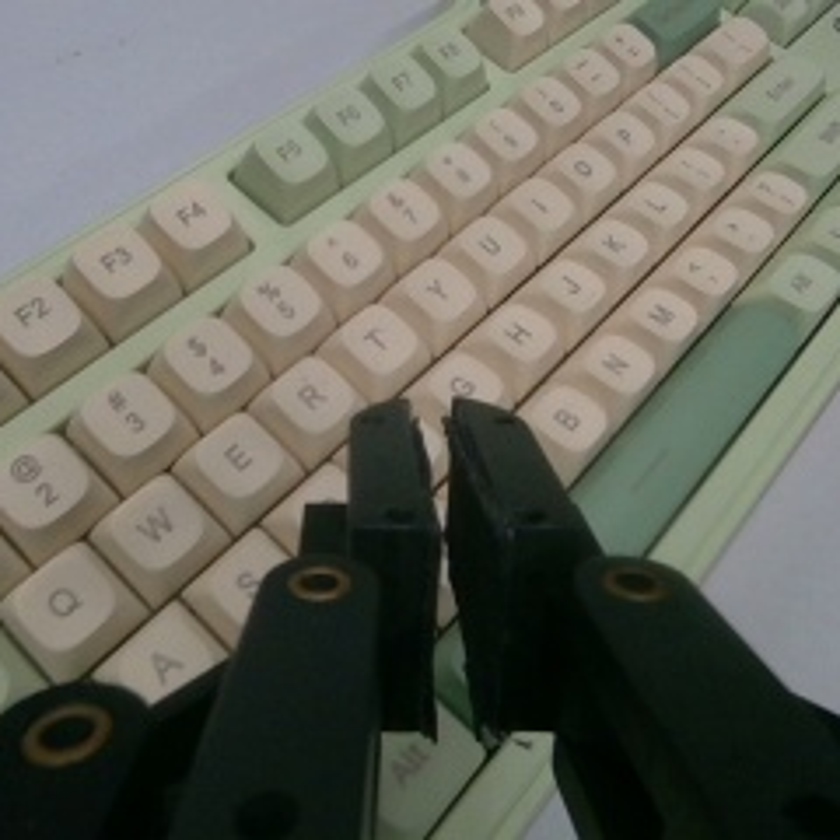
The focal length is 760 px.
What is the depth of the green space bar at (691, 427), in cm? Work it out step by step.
Actual size ≈ 1.7 cm
Opposite edges: (654, 396), (721, 453)
Size in pixels = √((721 − 654)² + (453 − 396)²) = 88 px
Distance from the camera = focal length × actual size / size in pixels = 760 × 1.7 / 88 = 14.7 cm
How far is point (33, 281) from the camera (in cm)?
14.3
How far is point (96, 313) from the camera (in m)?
0.149
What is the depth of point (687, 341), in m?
0.166
